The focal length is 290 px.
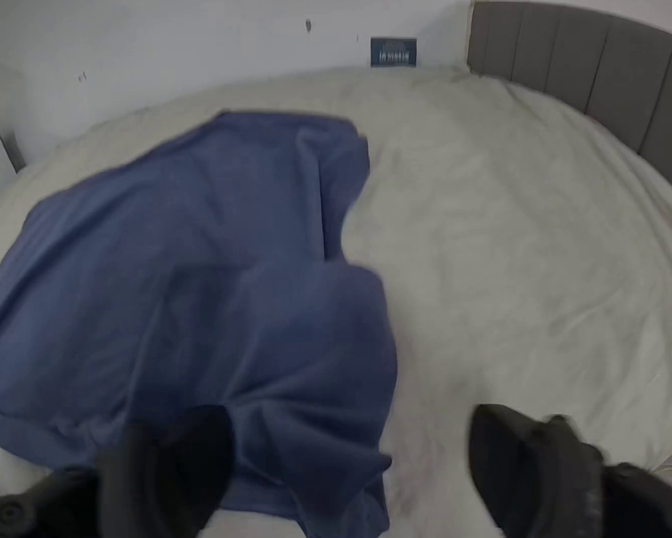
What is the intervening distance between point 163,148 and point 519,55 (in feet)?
2.802

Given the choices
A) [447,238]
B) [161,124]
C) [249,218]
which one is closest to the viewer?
[447,238]

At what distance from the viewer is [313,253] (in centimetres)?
22.0

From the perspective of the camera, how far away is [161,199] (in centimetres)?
30.2

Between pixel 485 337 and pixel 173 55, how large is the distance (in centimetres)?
126.8

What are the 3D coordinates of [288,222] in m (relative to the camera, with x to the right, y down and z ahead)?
(-0.041, -0.040, 0.246)

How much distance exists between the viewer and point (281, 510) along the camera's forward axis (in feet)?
0.359

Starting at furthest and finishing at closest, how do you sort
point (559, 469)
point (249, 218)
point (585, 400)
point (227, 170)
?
point (227, 170), point (249, 218), point (585, 400), point (559, 469)

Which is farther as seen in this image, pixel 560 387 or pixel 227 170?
pixel 227 170

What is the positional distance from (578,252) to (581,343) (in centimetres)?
10.0

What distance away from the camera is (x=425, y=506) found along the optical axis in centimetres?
10.7

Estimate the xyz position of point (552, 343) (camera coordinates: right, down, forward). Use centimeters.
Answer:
(14.7, 5.0, 15.3)

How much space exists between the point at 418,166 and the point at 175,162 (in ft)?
1.062

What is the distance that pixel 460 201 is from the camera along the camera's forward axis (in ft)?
0.847

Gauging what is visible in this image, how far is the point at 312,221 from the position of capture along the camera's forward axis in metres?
0.238

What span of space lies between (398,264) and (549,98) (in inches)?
24.04

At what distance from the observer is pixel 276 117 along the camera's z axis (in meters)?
0.363

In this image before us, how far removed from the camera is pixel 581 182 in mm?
269

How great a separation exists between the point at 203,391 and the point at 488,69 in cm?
103.8

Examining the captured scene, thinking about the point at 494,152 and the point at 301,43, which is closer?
the point at 494,152

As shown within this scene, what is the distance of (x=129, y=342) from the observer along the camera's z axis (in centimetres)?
18.2

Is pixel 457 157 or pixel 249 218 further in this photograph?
pixel 457 157

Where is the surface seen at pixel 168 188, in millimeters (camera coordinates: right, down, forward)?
(-213, -103, 316)
